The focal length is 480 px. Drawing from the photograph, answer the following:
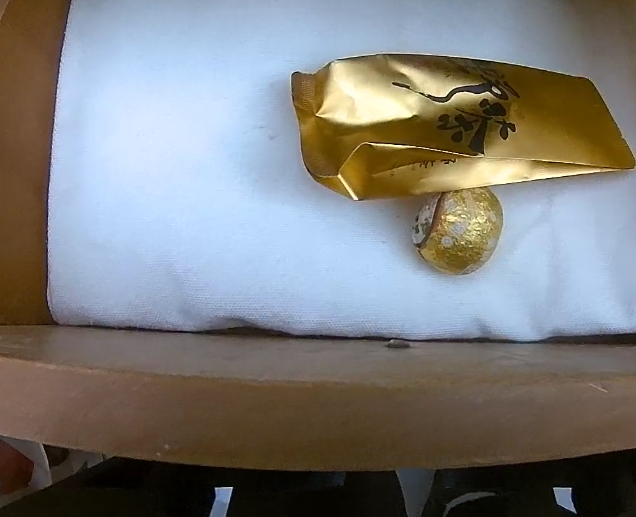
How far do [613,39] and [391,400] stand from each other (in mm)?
214

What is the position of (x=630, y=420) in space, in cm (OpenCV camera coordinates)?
(5.6, 3.0, 7.0)

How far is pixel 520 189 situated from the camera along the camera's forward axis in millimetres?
184

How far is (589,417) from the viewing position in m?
0.07

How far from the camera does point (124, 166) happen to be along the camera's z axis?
0.571ft

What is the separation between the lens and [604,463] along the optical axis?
0.07 m

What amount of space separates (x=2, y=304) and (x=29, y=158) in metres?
0.05

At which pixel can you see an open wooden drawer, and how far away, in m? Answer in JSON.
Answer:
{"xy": [391, 399], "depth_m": 0.073}

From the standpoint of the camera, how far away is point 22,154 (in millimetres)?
152

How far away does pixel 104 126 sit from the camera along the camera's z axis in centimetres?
17.1

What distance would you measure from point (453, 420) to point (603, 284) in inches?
5.70

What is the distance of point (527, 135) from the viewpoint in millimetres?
159

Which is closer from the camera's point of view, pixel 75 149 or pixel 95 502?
pixel 95 502

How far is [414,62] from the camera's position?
0.543 ft

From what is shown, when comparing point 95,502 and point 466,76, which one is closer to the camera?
point 95,502

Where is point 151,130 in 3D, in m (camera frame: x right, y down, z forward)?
(-0.066, -0.050, 0.175)

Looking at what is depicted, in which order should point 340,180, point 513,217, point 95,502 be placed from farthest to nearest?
point 513,217 > point 340,180 > point 95,502

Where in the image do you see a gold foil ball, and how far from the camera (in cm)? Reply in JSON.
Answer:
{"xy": [458, 233], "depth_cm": 16.7}

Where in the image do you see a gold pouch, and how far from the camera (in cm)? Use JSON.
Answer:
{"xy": [455, 131], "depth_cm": 15.7}

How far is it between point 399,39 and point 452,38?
0.02 m
